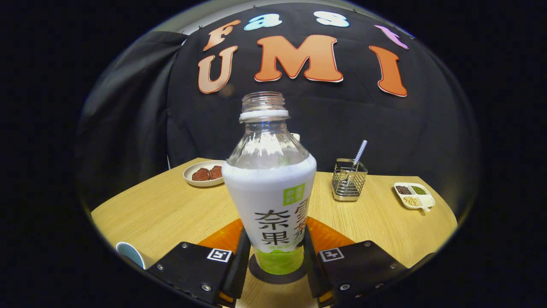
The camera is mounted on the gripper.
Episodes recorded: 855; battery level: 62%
1. What's the depth of pixel (320, 151) in this frame?
50.9 cm
2. So which is further, pixel (281, 75) or pixel (241, 198)?
Pixel (281, 75)
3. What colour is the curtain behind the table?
The curtain is black.
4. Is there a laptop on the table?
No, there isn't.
5. What is the distance between the counter near (171, 209) and the uncapped bottle near (271, 201), measured point to point?
34.9 cm
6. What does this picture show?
A gripper is at an open bottle with a white label on a wooden table, with small dishes and a wire basket nearby and colourful letters on a black curtain behind.
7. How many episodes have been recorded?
855 episodes
8. is the counter near (171, 209) nearer to camera compared to the uncapped bottle near (271, 201)
True or false?
False
